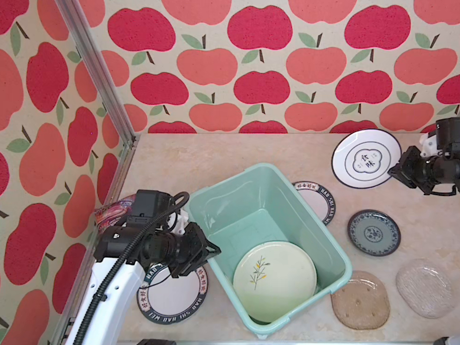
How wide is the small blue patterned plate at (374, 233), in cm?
15.1
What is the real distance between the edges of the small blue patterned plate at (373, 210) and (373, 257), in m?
0.143
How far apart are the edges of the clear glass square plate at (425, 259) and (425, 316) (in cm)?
14.6
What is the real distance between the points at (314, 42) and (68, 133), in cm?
73.3
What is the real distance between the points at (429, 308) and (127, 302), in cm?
72.3
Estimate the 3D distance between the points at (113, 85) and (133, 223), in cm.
69.2
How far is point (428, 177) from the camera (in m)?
0.696
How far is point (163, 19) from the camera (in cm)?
94.7
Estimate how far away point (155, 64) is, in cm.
104.3
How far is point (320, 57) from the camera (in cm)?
103.8
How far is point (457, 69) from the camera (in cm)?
106.5
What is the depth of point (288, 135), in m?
1.249
